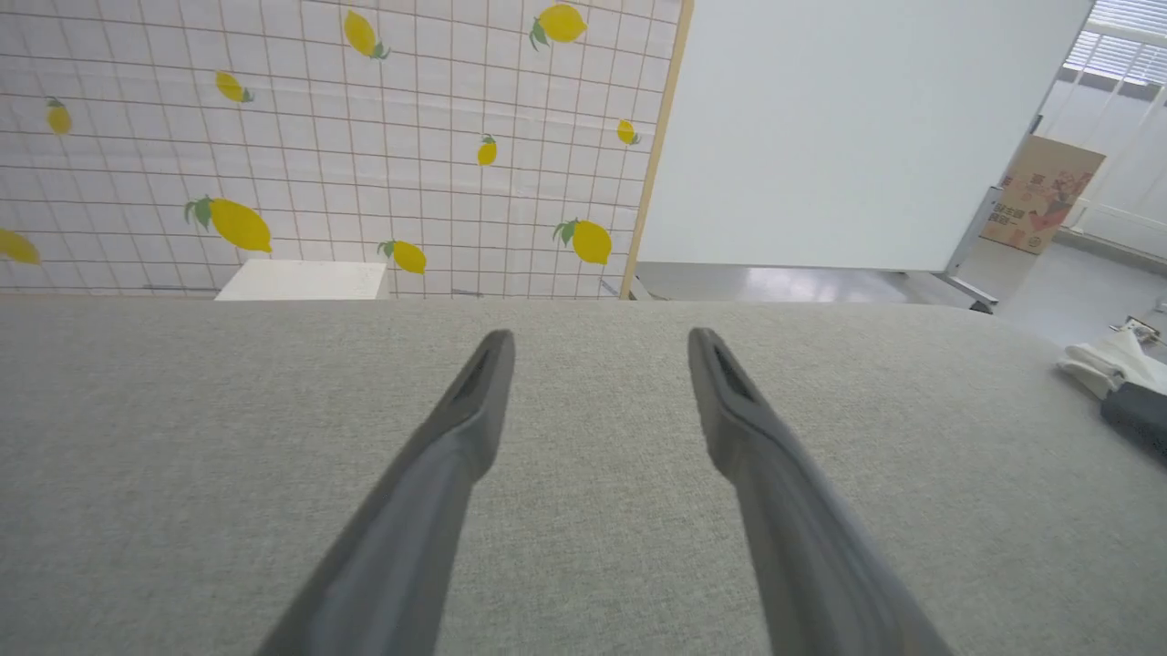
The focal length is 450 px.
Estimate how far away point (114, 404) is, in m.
0.213
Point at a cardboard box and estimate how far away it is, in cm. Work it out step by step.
Position in the image: (1055, 167)
Edges: (1012, 245), (1067, 145)
Span in the image = sqrt((1067 - 1012)^2 + (245 - 145)^2) = 114 px
True span: about 46.7 cm
Distance = focal length * true span / span in the image = 450 * 46.7 / 114 = 184.3 cm
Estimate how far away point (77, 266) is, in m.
0.695
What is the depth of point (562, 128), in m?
0.754
